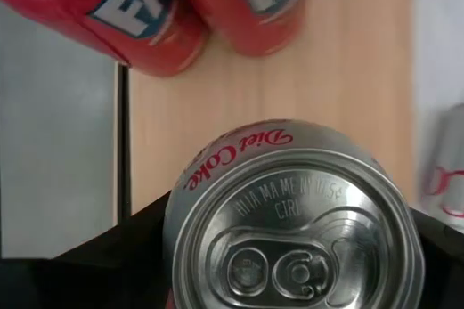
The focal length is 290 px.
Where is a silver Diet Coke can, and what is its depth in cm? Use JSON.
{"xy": [294, 221], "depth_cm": 6.6}
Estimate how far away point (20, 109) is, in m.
1.353
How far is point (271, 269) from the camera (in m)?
0.066
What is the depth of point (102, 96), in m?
1.278
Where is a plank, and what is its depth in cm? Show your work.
Pixel: (353, 77)
Edge pixels: (130, 103), (411, 93)
Size in the image = sqrt((411 - 130)**2 + (103 - 93)**2) = 281 px
True size ~ 19.2 cm
Depth = focal length * true size / size in the image = 290 * 19.2 / 281 = 19.8 cm
